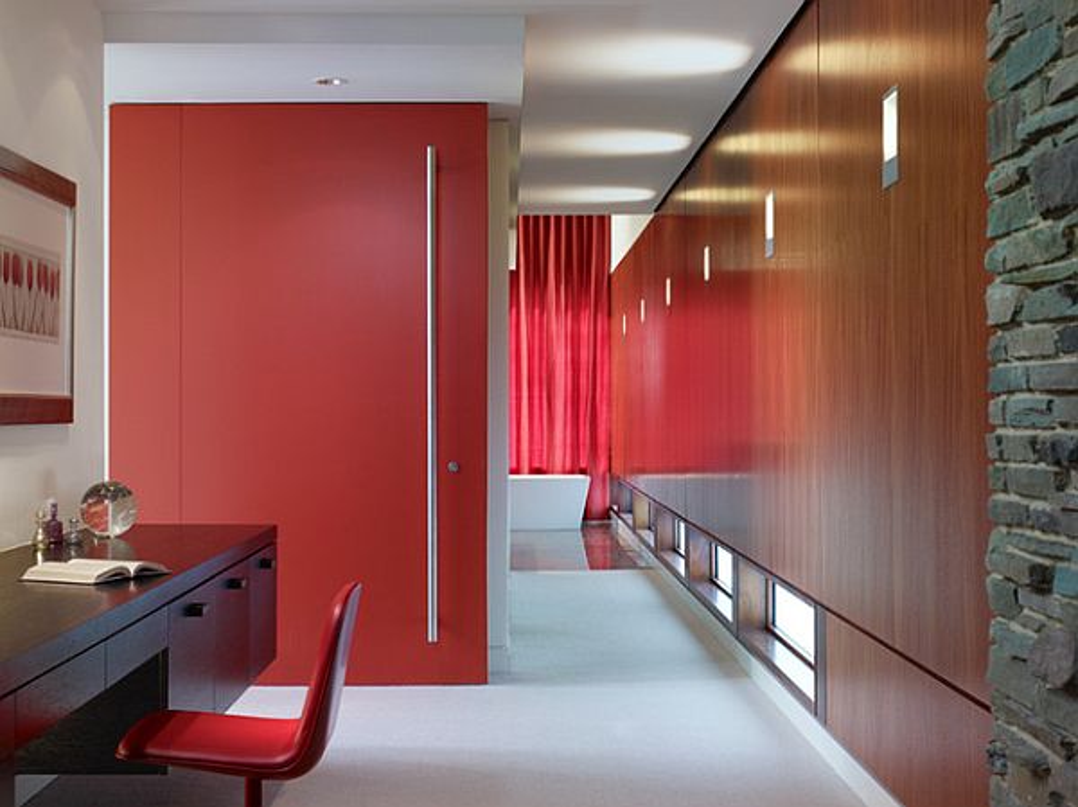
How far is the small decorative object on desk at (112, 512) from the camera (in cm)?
359.6
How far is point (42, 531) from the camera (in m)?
3.371
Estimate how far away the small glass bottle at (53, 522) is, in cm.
340.2
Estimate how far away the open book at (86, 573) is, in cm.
279.7
